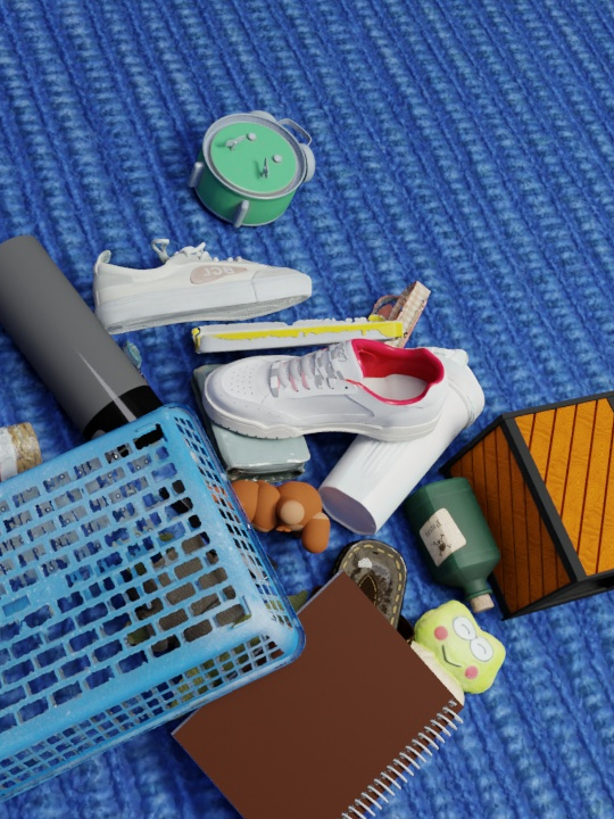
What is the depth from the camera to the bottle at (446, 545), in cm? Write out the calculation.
Edges: (430, 483), (486, 610)
True size across the view ~ 14.0 cm
Size in the image = sqrt((486 - 430)**2 + (610 - 483)**2) = 139 px
Focal length ~ 1040 px
Depth = focal length * true size / size in the image = 1040 * 14.0 / 139 = 104.7 cm
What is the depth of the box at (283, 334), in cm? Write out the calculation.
Edges: (193, 340), (403, 327)
True size across the view ~ 21.8 cm
Size in the image = sqrt((403 - 193)**2 + (340 - 327)**2) = 210 px
Depth = focal length * true size / size in the image = 1040 * 21.8 / 210 = 108.0 cm
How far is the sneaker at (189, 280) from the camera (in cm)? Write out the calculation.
Edges: (93, 299), (308, 276)
True size across the view ~ 23.2 cm
Size in the image = sqrt((308 - 93)**2 + (299 - 276)**2) = 216 px
Depth = focal length * true size / size in the image = 1040 * 23.2 / 216 = 111.7 cm
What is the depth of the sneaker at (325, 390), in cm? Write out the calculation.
Edges: (203, 386), (446, 392)
True size across the view ~ 23.4 cm
Size in the image = sqrt((446 - 203)**2 + (392 - 386)**2) = 243 px
Depth = focal length * true size / size in the image = 1040 * 23.4 / 243 = 100.1 cm
